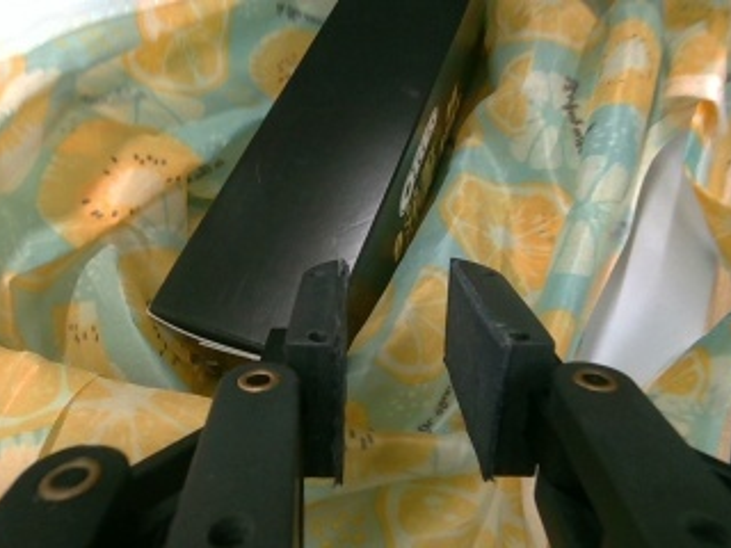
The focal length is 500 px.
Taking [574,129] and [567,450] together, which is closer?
[567,450]

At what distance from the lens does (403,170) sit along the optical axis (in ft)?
0.484

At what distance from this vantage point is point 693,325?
6.27 inches

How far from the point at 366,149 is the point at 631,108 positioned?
95mm

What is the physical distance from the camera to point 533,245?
16.5 centimetres

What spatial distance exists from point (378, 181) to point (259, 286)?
4.5 cm

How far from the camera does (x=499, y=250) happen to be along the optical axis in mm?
166

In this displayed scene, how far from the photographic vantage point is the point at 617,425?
0.201 ft

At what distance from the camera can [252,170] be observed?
0.149m

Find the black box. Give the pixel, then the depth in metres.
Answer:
(343, 172), 0.145 metres

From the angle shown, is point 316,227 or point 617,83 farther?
point 617,83

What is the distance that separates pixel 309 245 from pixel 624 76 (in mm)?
130

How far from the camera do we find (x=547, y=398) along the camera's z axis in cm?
7.6

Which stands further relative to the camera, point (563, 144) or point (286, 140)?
point (563, 144)

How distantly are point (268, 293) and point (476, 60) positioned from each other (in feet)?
0.462

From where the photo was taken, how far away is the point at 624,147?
0.546 ft

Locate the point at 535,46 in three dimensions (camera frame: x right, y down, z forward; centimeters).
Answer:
(6.5, -8.7, 19.2)

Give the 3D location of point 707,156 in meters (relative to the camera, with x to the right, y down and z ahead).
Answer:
(0.127, -0.044, 0.187)
